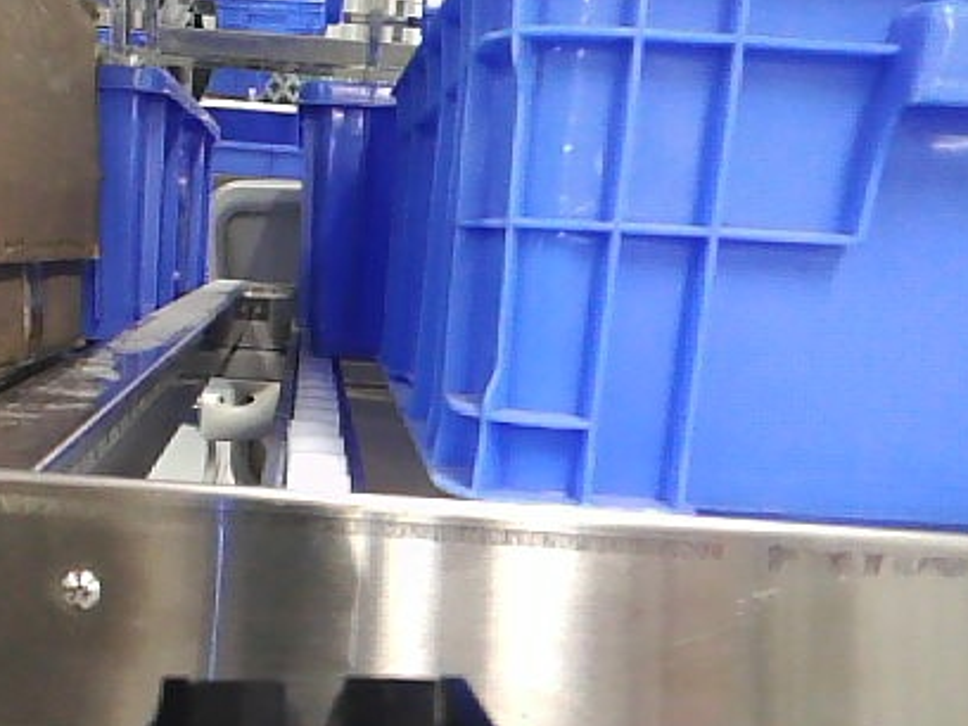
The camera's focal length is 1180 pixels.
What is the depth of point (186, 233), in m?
0.866
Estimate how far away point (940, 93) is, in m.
0.290
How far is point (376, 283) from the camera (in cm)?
75.0
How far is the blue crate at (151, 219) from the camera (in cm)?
70.7
